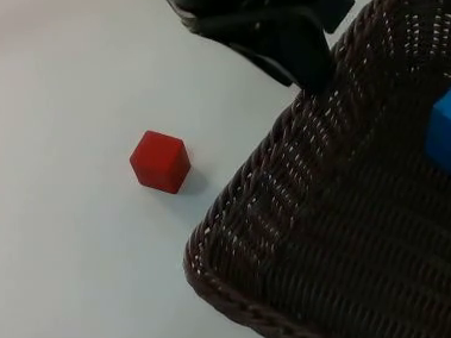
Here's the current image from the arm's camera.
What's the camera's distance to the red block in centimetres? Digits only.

49.7

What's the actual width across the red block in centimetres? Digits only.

4.0

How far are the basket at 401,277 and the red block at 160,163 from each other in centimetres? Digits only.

18.2

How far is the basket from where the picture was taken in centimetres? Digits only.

47.3

